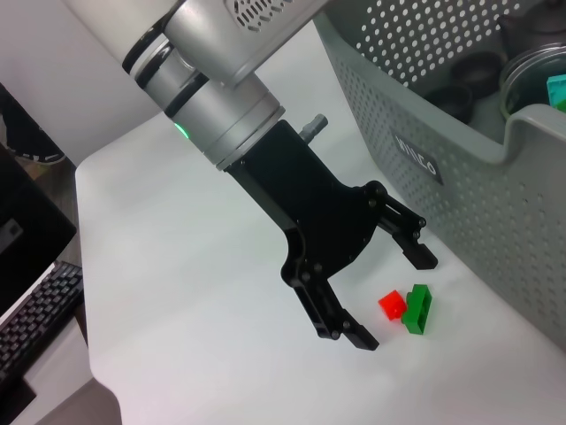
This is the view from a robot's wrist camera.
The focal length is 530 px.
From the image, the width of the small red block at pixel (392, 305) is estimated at 0.6 in.
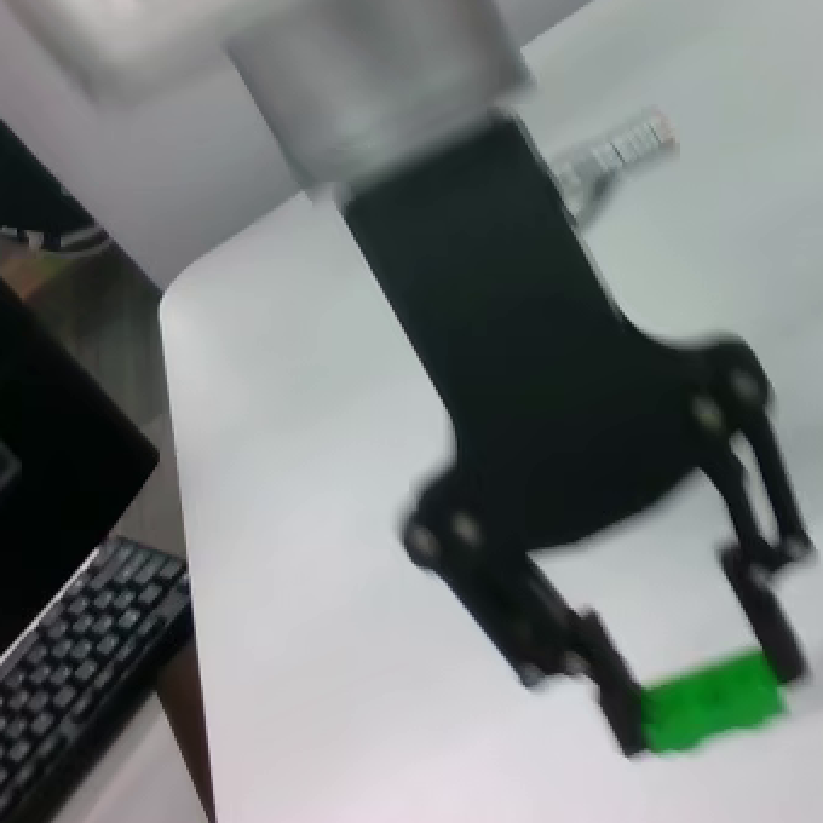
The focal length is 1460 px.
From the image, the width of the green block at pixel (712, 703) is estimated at 0.7 in.
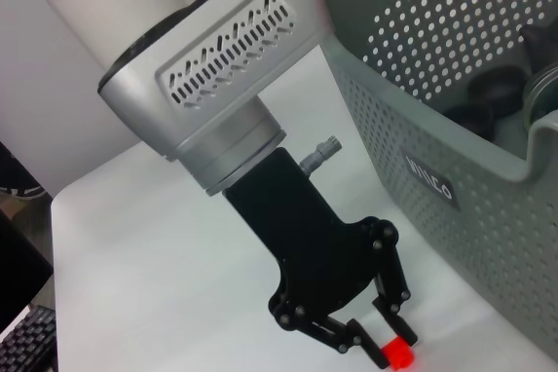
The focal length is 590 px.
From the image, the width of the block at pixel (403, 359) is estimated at 0.6 in.
